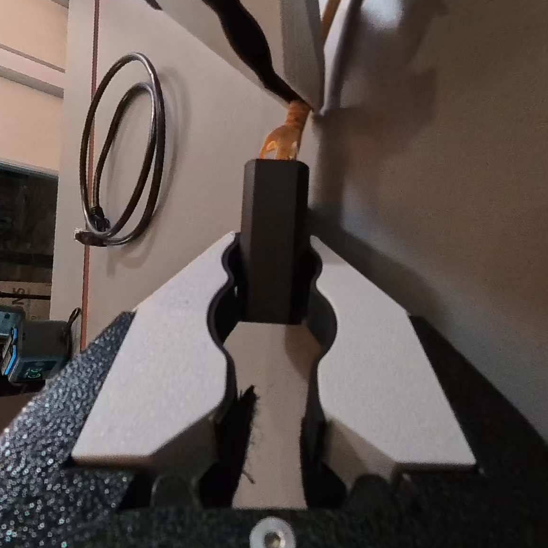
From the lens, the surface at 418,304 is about 120 mm away.
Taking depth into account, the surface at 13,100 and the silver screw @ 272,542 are 4802 mm apart.
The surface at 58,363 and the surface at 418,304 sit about 424 mm from each other.
